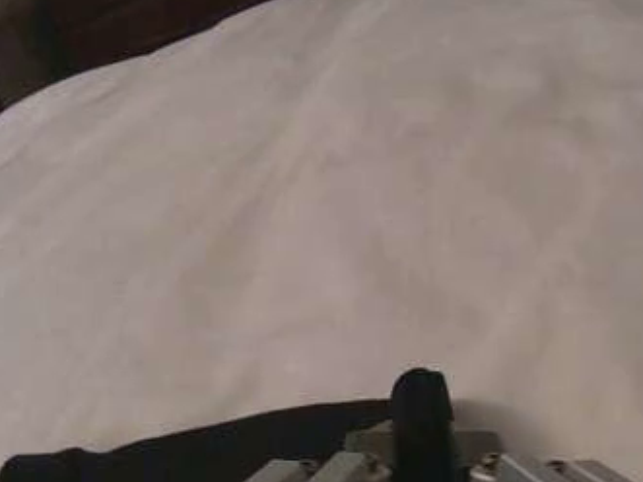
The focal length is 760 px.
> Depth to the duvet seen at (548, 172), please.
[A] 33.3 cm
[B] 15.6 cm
A
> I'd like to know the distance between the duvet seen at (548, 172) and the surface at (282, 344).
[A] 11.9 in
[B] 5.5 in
B
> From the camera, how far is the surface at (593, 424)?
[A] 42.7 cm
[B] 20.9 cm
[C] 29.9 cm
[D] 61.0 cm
B
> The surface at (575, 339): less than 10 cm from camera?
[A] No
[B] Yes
A
